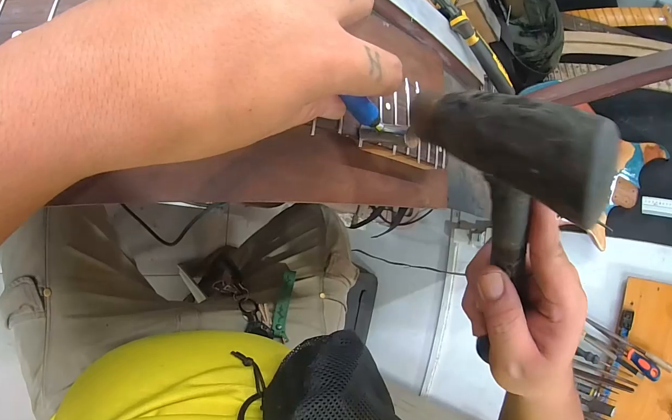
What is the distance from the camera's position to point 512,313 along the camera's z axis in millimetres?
162

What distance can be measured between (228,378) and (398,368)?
0.823 metres

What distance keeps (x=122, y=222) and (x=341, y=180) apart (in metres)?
0.786

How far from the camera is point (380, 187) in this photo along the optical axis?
0.266 m

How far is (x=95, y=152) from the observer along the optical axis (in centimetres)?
8.2

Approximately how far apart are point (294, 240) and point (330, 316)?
14.3 centimetres

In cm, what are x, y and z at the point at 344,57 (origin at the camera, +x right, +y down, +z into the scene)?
(0.5, -5.6, 11.4)

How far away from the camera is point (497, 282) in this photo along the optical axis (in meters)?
0.168

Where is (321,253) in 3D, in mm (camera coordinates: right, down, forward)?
(-23, 73, 553)

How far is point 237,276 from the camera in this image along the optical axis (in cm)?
49.3

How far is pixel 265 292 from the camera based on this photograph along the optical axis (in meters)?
0.477

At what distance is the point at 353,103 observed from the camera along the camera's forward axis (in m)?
0.179

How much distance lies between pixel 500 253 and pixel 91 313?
0.386 meters

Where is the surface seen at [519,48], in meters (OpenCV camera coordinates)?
(0.368, -0.317, 0.514)

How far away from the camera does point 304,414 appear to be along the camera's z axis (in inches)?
8.04

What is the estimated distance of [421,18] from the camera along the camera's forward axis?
31.4 cm
